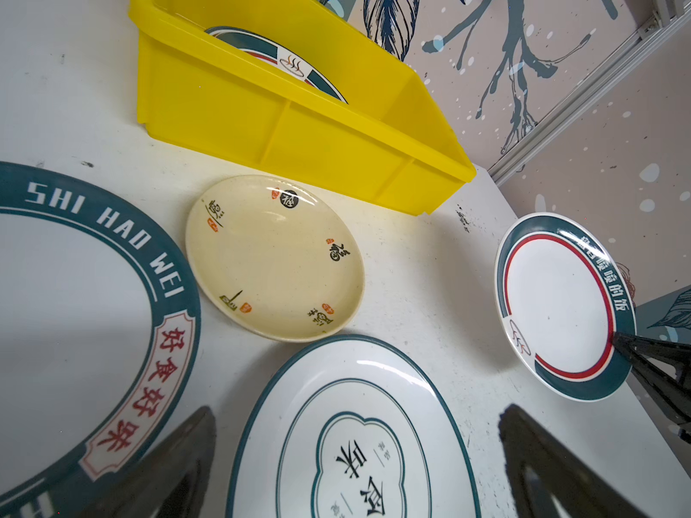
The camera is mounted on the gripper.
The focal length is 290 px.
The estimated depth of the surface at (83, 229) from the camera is 0.182m.
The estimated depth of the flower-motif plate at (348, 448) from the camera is 0.199m.
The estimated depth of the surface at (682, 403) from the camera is 0.254m.
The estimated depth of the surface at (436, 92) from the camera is 0.577m.
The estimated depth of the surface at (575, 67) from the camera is 0.607m.
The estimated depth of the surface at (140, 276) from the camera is 0.185m.
